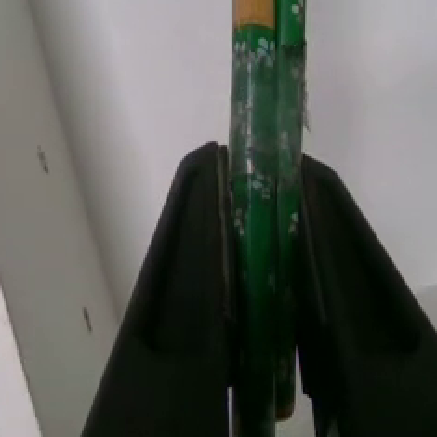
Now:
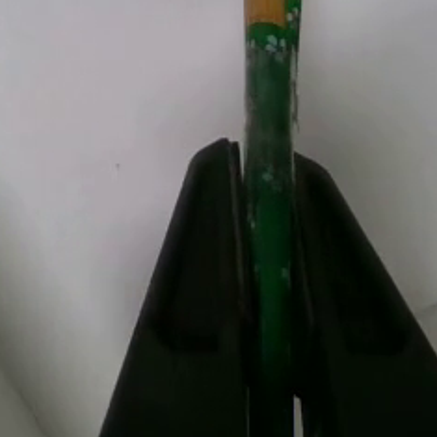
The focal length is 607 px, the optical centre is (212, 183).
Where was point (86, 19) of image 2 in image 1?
[212, 40]
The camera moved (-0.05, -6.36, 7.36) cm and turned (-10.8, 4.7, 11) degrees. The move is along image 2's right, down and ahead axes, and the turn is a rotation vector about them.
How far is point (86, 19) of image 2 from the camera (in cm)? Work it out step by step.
Match in image 1: (212, 40)
Lens distortion: small
Without the rotation = (212, 40) rotated by (10.8, -4.7, -11) degrees = (120, -81)
Disparity in y = -81 - 19 = -100 px
Pixels from centre = -81 - 183 = -264 px
Depth = (focal length * move down - pixels from centre * move ahead) / disparity = (607 * (-6.36) - (-264) * 7.36) / (-100) = (-3860.52 - (-1943.04)) / (-100) = -1917.48 / (-100) = 19.2 cm
